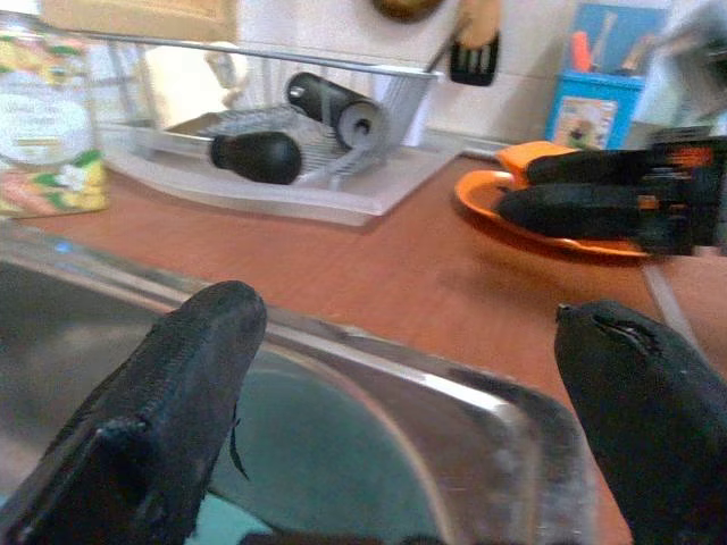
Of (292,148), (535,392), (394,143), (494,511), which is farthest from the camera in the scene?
(394,143)

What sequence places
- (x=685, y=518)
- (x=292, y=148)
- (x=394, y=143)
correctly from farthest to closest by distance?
(x=394, y=143)
(x=292, y=148)
(x=685, y=518)

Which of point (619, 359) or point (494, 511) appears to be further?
point (494, 511)

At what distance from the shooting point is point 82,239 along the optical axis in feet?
1.043

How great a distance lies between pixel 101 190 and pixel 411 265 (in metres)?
0.253

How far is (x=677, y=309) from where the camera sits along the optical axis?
0.309 m

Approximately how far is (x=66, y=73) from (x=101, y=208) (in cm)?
9.9

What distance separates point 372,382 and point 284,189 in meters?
0.218

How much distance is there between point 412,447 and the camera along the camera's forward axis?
0.181 m

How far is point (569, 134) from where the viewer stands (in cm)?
60.2

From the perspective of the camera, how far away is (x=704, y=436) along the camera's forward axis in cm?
6.1

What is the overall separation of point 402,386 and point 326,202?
0.661 feet

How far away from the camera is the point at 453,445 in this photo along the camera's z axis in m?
0.181

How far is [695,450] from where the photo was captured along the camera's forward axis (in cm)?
6.1

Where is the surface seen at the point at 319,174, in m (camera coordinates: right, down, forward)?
(-0.042, -0.092, 0.426)

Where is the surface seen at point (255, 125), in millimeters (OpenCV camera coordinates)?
(-127, -171, 528)

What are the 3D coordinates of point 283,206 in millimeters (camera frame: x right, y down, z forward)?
(-67, -55, 377)

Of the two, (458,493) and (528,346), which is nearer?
(458,493)

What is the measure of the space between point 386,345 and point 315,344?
1.39 inches

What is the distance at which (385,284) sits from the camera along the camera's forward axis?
295 millimetres

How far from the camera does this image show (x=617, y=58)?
0.604m

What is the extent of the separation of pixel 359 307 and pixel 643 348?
0.657 ft

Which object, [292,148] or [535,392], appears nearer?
[535,392]
